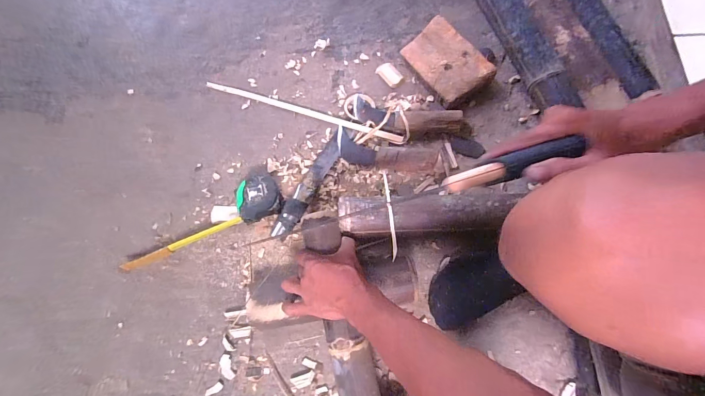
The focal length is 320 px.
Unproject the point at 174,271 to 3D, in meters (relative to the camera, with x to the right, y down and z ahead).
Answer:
(-0.324, 0.135, 0.585)

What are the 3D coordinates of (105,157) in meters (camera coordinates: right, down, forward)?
(-0.494, -0.081, 0.643)

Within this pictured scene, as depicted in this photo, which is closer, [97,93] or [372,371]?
[372,371]

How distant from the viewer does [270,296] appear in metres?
0.518

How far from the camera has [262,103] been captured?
26.37 inches

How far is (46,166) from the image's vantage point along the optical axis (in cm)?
63.3

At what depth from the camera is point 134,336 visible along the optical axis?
1.831 ft

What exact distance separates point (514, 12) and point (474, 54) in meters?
0.112

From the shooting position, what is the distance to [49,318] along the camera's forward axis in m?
0.559

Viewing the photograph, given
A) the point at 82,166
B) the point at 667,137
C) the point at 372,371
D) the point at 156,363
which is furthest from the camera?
the point at 82,166

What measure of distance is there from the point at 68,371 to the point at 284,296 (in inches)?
15.36

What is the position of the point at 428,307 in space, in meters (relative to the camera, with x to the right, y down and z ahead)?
(0.135, 0.195, 0.576)

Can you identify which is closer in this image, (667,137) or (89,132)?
(667,137)

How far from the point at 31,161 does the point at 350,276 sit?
2.244 ft

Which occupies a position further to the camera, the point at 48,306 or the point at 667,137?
the point at 48,306

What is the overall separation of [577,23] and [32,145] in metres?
1.094

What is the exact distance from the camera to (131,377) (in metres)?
0.540

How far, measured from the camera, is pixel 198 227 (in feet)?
1.980

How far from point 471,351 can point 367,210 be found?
10.76 inches

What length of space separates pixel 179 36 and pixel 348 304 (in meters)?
0.687

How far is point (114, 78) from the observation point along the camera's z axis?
68.5 centimetres

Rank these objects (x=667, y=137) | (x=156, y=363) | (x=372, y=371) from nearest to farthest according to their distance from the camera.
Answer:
(x=667, y=137) < (x=372, y=371) < (x=156, y=363)

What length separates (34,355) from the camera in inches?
21.37
